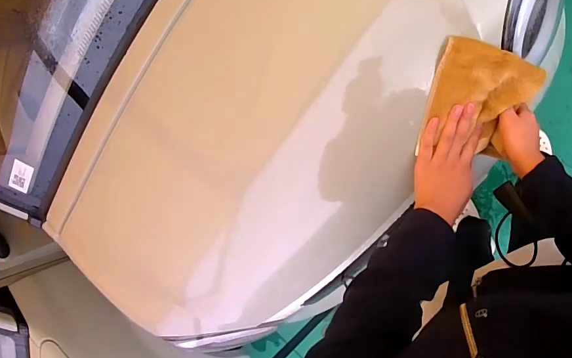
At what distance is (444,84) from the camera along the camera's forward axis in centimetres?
48.9

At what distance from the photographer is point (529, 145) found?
0.447m

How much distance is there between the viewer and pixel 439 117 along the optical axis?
50.4cm

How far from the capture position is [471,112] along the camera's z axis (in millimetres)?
502

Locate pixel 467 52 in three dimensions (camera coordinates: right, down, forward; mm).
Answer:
(225, -164, 459)

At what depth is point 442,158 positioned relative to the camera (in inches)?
19.94

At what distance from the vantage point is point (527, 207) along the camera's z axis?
1.467ft

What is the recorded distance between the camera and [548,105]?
1115mm

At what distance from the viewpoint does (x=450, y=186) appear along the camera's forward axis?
19.72 inches

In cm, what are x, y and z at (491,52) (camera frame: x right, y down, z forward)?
(25.6, -16.5, 45.1)

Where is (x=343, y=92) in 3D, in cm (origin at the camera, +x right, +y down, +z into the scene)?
(10.1, -15.5, 71.5)

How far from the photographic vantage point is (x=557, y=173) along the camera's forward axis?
404 millimetres
